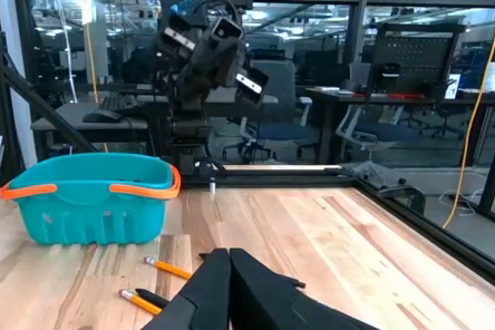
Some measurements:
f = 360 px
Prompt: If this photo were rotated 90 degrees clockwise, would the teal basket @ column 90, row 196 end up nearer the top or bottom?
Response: top

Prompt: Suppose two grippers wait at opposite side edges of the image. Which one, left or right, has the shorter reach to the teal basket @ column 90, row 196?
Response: left

